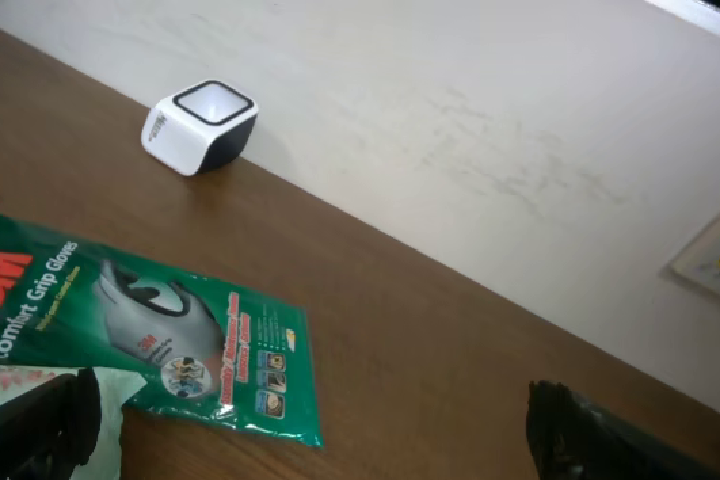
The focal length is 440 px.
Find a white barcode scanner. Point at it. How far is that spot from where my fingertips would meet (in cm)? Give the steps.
Where the fingertips would meet: at (301, 404), depth: about 9.5 cm
White barcode scanner: at (200, 122), depth: about 50.9 cm
Ahead = object depth - fingertip depth = 50.9 - 9.5 = 41.4 cm
Right of the fingertips: about -11.9 cm
Down from the fingertips: about -17.4 cm
Total distance = sqrt(ahead^2 + right^2 + down^2) = sqrt(41.4^2 + (-11.9)^2 + (-17.4)^2) = 46.5 cm
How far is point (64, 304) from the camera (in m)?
0.280
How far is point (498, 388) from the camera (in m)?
0.433
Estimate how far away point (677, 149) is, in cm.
52.2
